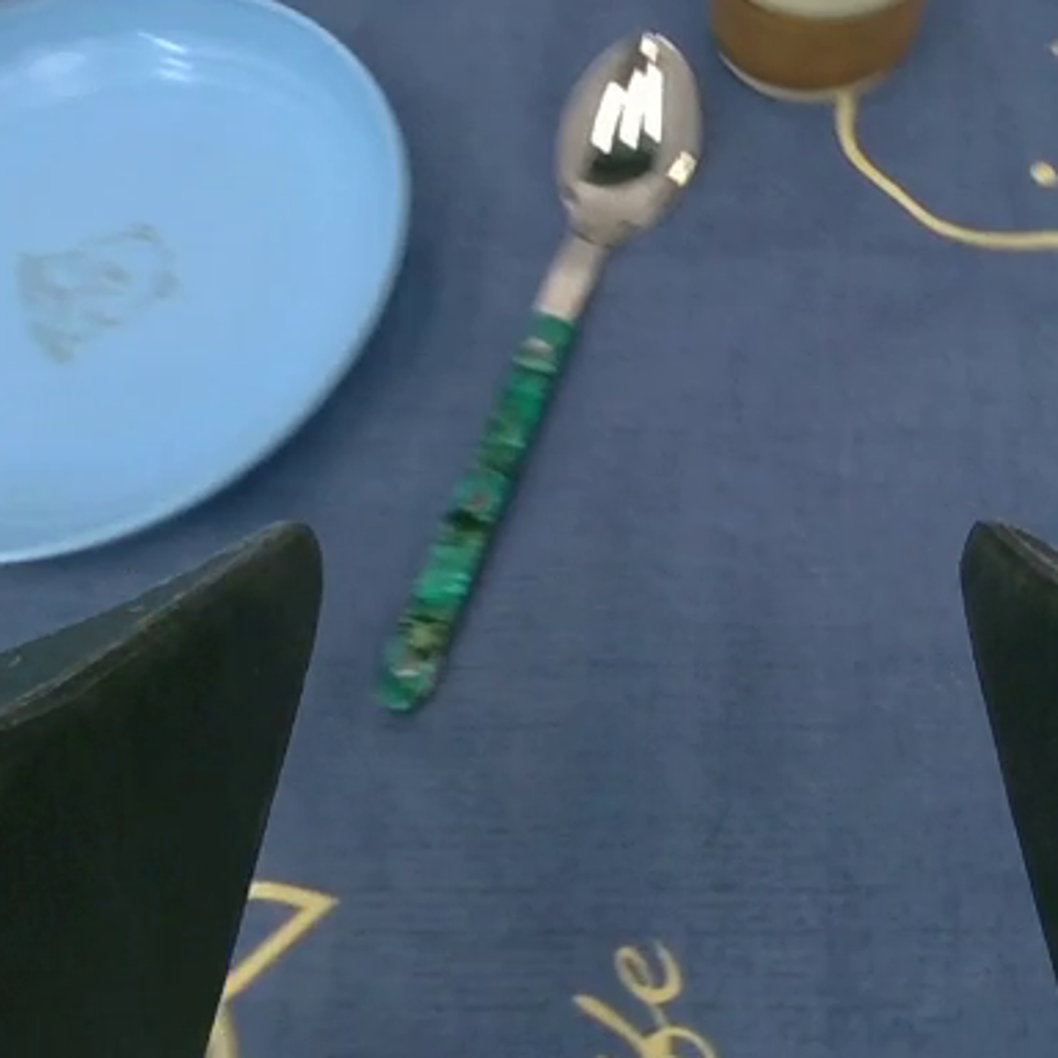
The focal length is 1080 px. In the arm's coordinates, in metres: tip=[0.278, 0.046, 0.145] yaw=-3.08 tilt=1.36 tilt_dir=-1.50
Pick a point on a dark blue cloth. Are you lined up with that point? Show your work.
Dark blue cloth: pixel (701, 742)
Where the gripper would land if lowered vertically: (666, 739)
Offset right in the picture ≈ 0.008 m
Offset up in the picture ≈ -0.001 m
Picture right, in the arm's axes = (cos(yaw), sin(yaw)) = (cos(-3.08), sin(-3.08)) = (-0.998, -0.062)
Picture up, in the arm's axes = (-sin(yaw), cos(yaw)) = (0.062, -0.998)
Move = offset right × picture right + offset up × picture up = 0.008 × (-0.998, -0.062) + (-0.001) × (0.062, -0.998) = (-0.008, 0.001) m
New position = tip + move = (0.278, 0.046) + (-0.008, 0.001) = (0.270, 0.047) m
Length of the move = √((-0.008)² + 0.001²) = 0.008 m
Lined up (within 0.02 m)? 0.008 < 0.02, so yes
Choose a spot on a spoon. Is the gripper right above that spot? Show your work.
Spoon: pixel (632, 122)
Where the gripper would land if lowered vertically: (666, 739)
Offset right in the picture ≈ -0.010 m
Offset up in the picture ≈ 0.175 m
Picture right, in the arm's axes = (cos(yaw), sin(yaw)) = (cos(-3.08), sin(-3.08)) = (-0.998, -0.062)
Picture up, in the arm's axes = (-sin(yaw), cos(yaw)) = (0.062, -0.998)
Move = offset right × picture right + offset up × picture up = -0.010 × (-0.998, -0.062) + 0.175 × (0.062, -0.998) = (0.021, -0.174) m
New position = tip + move = (0.278, 0.046) + (0.021, -0.174) = (0.299, -0.128) m
Length of the move = √(0.021² + (-0.174)²) = 0.175 m
Lined up (within 0.02 m)? 0.175 ≥ 0.02, so no
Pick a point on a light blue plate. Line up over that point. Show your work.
Light blue plate: pixel (95, 224)
Where the gripper would land if lowered vertically: (666, 739)
Offset right in the picture ≈ -0.180 m
Offset up in the picture ≈ 0.154 m
Picture right, in the arm's axes = (cos(yaw), sin(yaw)) = (cos(-3.08), sin(-3.08)) = (-0.998, -0.062)
Picture up, in the arm's axes = (-sin(yaw), cos(yaw)) = (0.062, -0.998)
Move = offset right × picture right + offset up × picture up = -0.180 × (-0.998, -0.062) + 0.154 × (0.062, -0.998) = (0.189, -0.143) m
New position = tip + move = (0.278, 0.046) + (0.189, -0.143) = (0.467, -0.097) m
Length of the move = √(0.189² + (-0.143)²) = 0.237 m
Lined up already (within 0.02 m)? 0.237 ≥ 0.02, so no
